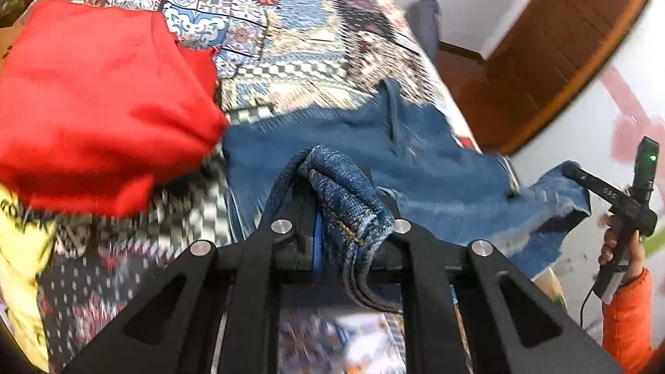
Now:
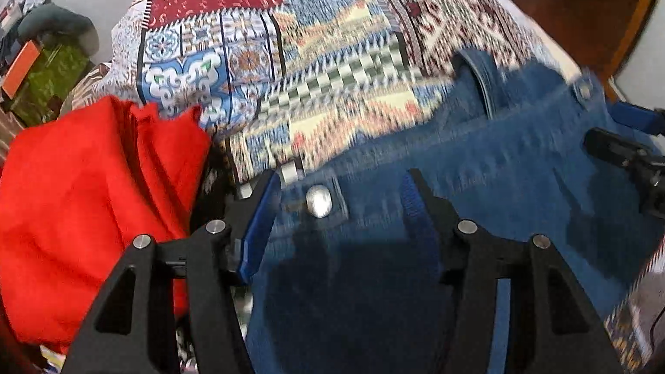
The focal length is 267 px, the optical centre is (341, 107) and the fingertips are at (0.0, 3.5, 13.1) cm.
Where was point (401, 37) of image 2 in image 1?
[348, 61]
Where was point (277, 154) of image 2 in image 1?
[258, 99]
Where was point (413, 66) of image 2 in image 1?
[351, 81]
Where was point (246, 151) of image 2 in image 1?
[235, 92]
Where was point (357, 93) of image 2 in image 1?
[316, 82]
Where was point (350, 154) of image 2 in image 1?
[307, 111]
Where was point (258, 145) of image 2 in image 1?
[245, 90]
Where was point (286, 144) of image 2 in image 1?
[266, 95]
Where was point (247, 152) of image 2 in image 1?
[235, 92]
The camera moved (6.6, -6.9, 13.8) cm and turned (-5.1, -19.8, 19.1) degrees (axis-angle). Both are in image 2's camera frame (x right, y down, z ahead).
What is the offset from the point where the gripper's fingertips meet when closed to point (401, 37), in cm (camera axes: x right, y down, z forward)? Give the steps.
In image 1: (348, 61)
Lens distortion: too large to triangulate
Depth ≈ 32.4 cm
Right of the camera ≈ 7.7 cm
Down from the camera ≈ -8.9 cm
Offset = (right, down, depth) − fingertips = (7.7, -8.9, 32.4) − (0.0, 3.5, 13.1) = (7.7, -12.4, 19.3) cm
Is that point where the fingertips would close? no
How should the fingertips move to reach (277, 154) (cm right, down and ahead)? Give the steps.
In image 1: (258, 99)
Lens distortion: small
Without the rotation = (258, 99) rotated by (5.1, 19.8, -19.1) degrees = (349, 88)
Parallax in x = 349 − 277 = 72 px
Pixels from centre = 349 − 341 = 8 px
Depth = (focal length × move right − pixels from centre × move ahead) ÷ parallax = (267 × 6.6 − 8 × 13.8) ÷ 72 = (1762.2 − 110.4) ÷ 72 = 1651.8 ÷ 72 = 22.9 cm
Right of the camera = (x − centre x) × depth ÷ focal length = (277 − 341) × 22.9 ÷ 267 = -5.5 cm
Down from the camera = (y − centre y) × depth ÷ focal length = (154 − 107) × 22.9 ÷ 267 = 4.0 cm
Offset = (right, down, depth) − fingertips = (-5.5, 4.0, 22.9) − (0.0, 3.5, 13.1) = (-5.5, 0.5, 9.8) cm
Is that point where the fingertips would close? no
